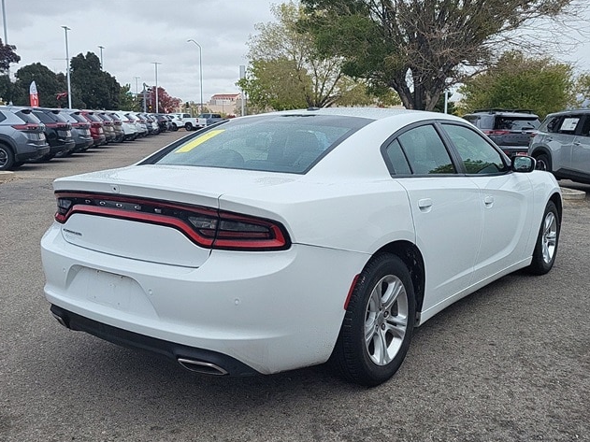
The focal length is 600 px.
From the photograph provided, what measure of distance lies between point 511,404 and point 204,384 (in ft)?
5.42

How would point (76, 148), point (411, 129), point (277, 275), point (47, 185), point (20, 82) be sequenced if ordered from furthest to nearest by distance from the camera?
point (20, 82) > point (76, 148) > point (47, 185) > point (411, 129) > point (277, 275)

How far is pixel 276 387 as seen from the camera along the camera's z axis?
3.33 metres

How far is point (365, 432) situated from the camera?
2.87 meters

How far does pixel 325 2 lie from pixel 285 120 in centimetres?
2024

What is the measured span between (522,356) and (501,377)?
0.38 metres

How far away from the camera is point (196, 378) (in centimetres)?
344

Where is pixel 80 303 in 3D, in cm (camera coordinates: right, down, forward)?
(-108, 42, 306)

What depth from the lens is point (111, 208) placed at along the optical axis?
3017 mm

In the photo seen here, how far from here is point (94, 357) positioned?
3709 mm

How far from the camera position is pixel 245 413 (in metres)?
3.05

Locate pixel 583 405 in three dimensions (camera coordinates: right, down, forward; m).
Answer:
(1.51, 0.96, 3.16)

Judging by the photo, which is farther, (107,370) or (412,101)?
(412,101)

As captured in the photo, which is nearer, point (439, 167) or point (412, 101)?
point (439, 167)

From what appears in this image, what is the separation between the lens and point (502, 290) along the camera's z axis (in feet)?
16.9

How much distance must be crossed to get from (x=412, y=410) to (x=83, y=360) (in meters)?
1.98

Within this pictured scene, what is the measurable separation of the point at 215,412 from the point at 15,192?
9.75m

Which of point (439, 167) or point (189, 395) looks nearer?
point (189, 395)

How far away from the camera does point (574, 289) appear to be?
5229 mm

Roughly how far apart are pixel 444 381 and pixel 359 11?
20.4 m

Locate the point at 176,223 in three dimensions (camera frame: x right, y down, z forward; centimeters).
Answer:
(-55, 1, 277)

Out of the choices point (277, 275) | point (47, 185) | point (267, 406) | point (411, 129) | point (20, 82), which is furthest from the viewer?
point (20, 82)

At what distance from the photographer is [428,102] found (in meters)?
22.2
